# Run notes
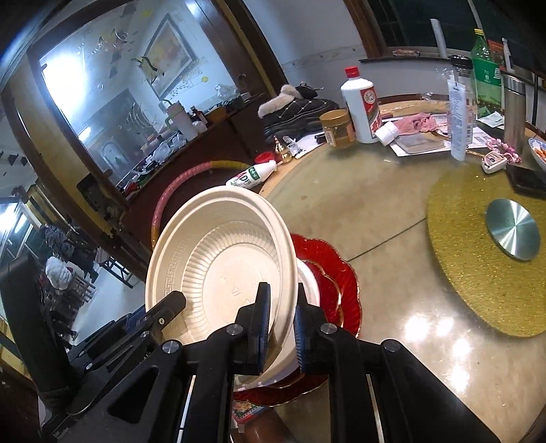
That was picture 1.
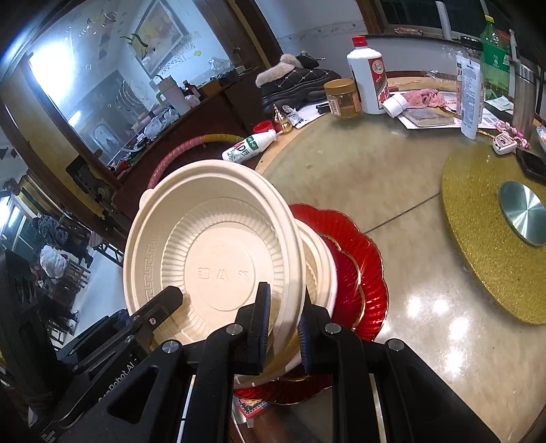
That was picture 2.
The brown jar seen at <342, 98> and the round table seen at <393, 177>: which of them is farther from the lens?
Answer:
brown jar
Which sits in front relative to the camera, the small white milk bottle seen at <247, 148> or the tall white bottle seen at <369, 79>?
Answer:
tall white bottle
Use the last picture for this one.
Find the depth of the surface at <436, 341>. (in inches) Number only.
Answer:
6.3
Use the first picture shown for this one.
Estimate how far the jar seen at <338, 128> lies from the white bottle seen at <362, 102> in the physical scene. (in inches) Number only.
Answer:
3.3
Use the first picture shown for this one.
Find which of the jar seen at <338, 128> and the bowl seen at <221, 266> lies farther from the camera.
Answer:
jar
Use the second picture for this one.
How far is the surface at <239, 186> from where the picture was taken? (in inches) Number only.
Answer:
5.0
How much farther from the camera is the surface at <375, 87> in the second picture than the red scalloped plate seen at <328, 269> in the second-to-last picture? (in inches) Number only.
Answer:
3.9
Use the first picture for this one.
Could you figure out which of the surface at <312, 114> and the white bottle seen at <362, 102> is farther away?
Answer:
surface at <312, 114>
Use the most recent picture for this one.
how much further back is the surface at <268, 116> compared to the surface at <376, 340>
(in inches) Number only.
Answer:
13.3
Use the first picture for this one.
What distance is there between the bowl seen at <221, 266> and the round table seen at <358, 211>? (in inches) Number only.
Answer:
10.4
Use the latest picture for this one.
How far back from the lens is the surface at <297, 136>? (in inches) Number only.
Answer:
18.4
